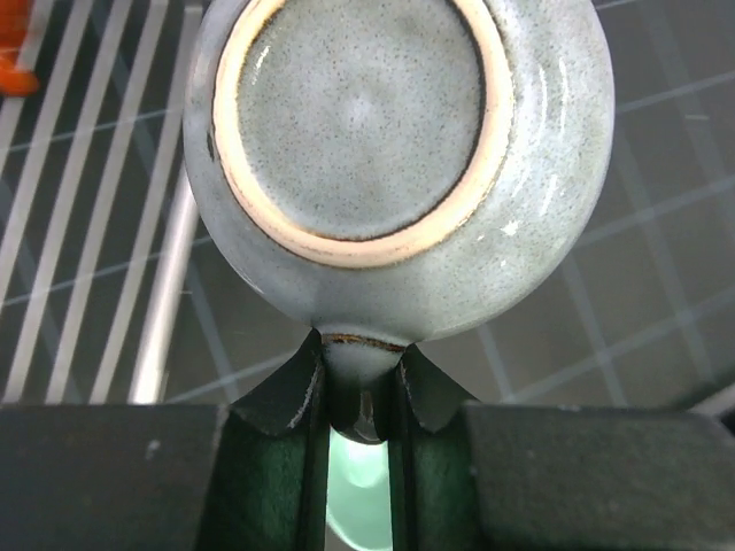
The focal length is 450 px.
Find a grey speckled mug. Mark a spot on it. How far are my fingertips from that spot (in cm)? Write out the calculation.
Where the fingertips would meet: pixel (358, 333), depth ≈ 14.9 cm
Grey speckled mug: pixel (396, 157), depth ≈ 7.8 cm
Forward = object depth − fingertip depth = 7.8 − 14.9 = -7.1 cm
Right of the fingertips ≈ 0.8 cm
Down from the fingertips ≈ -3.9 cm
Total distance = √(forward² + right² + down²) = √((-7.1)² + 0.8² + (-3.9)²) = 8.1 cm
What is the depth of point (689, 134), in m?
0.488
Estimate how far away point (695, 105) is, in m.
0.495
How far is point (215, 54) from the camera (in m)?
0.090
